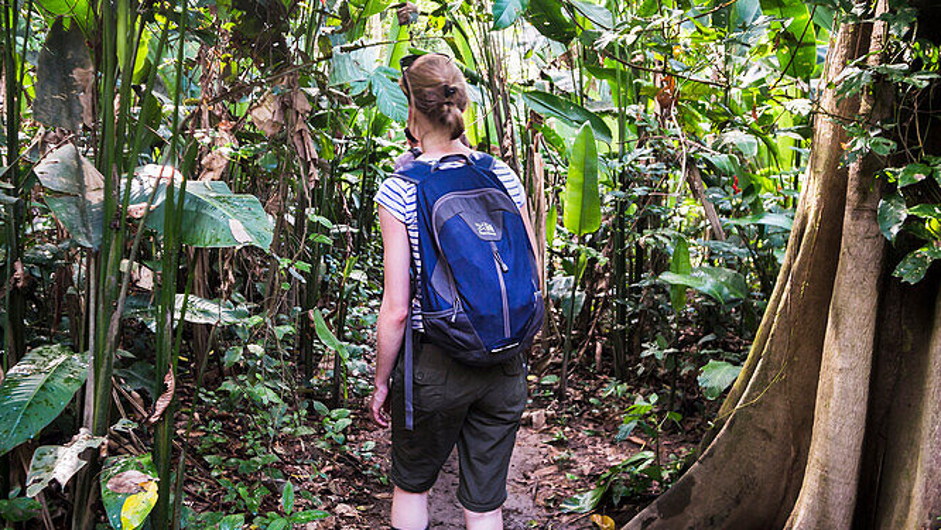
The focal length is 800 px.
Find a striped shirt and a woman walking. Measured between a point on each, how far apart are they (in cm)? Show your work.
Striped shirt: at (407, 214), depth ≈ 202.2 cm
Woman walking: at (437, 369), depth ≈ 204.5 cm
Difference in the image plane ≈ 40.5 cm
Depth difference = 204.5 − 202.2 = 2.3 cm
Straight-line distance = √(difference in the image plane² + depth difference²) = √(40.5² + 2.3²) = 40.6 cm
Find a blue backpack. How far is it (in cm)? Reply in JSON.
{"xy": [472, 263], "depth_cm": 198.8}
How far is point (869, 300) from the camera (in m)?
1.939
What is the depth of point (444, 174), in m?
2.053
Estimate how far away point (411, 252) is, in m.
2.041
